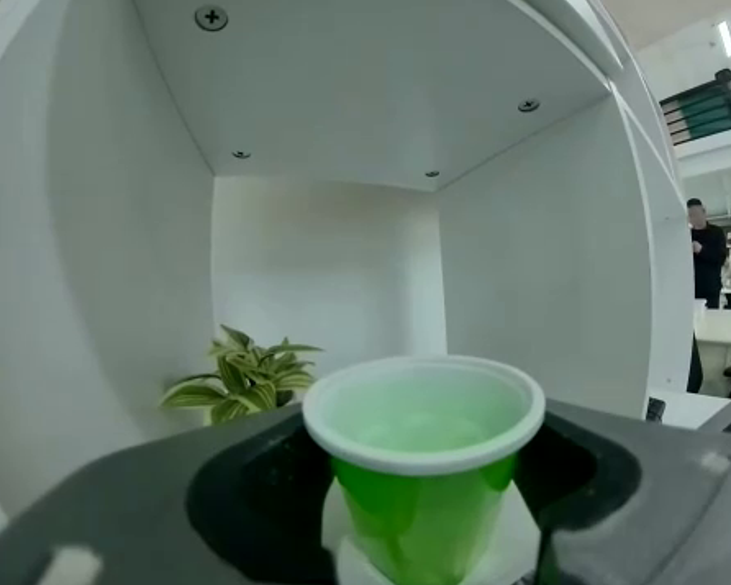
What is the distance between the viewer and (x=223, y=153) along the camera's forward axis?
0.577 ft

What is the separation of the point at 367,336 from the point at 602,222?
1.004ft

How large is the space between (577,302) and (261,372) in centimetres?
20.2

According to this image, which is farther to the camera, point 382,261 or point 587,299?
point 382,261

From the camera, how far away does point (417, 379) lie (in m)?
0.091

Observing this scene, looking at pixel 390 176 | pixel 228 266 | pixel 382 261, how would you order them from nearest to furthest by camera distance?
1. pixel 390 176
2. pixel 228 266
3. pixel 382 261

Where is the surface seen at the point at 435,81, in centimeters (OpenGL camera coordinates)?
(3.4, 11.8, -10.6)

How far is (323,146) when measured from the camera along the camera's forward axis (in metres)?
0.181

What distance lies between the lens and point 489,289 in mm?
216

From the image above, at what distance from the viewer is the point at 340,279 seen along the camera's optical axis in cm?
34.4

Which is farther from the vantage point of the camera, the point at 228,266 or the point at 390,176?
the point at 228,266

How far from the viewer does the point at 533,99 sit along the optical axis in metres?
0.106

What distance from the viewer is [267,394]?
12.0cm

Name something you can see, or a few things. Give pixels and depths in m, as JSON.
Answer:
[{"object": "cup", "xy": [423, 487], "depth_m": 0.047}]

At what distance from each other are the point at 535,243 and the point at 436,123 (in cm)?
11.8

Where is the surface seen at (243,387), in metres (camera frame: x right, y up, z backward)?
(-0.068, -0.052, -0.129)

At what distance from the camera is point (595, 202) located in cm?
10.8

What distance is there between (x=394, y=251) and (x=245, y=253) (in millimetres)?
205
